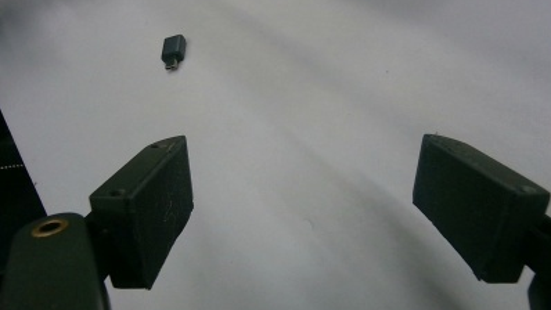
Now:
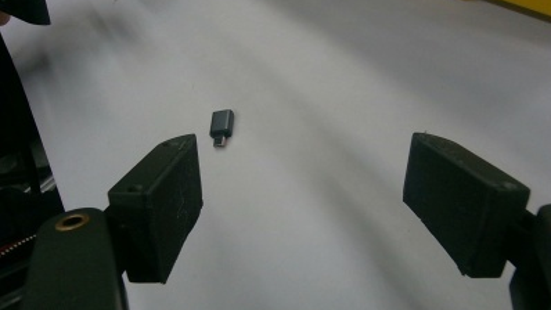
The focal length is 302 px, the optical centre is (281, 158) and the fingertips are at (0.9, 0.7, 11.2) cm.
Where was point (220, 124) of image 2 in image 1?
[171, 48]
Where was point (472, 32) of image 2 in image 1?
out of view
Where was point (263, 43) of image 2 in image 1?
out of view
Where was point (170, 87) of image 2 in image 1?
[124, 27]
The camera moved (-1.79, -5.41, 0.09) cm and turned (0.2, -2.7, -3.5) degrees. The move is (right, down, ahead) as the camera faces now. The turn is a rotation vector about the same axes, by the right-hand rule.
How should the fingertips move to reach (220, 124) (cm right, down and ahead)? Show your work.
Same point in image 1: (171, 48)
Lens distortion: small
With the camera's turn undone = (171, 48) rotated by (-0.2, 2.7, 3.5) degrees = (194, 45)
Disparity in y = 45 − 124 = -79 px
Pixels from centre = 45 − 158 = -113 px
Depth = (focal length × move down − pixels from centre × move ahead) / disparity = (302 × (-5.41) − (-113) × 0.09) / (-79) = (-1633.82 − (-10.17)) / (-79) = -1623.65 / (-79) = 20.6 cm
Right of the camera = (x − centre x) × depth / focal length = (220 − 281) × 20.6 / 302 = -4.2 cm
Down from the camera = (y − centre y) × depth / focal length = (124 − 158) × 20.6 / 302 = -2.3 cm
Offset = (right, down, depth) − fingertips = (-4.2, -2.3, 20.6) − (0.9, 0.7, 11.2) = (-5.1, -3.0, 9.4) cm
Between the fingers? no
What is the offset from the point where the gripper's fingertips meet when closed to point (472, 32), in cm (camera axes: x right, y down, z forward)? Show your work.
Same point in image 1: out of view, so can't triangulate
Estimated depth ≈ 18.4 cm
Right of the camera ≈ 11.8 cm
Down from the camera ≈ -7.8 cm
Offset = (right, down, depth) − fingertips = (11.8, -7.8, 18.4) − (0.9, 0.7, 11.2) = (10.9, -8.5, 7.2) cm
Between the fingers? no
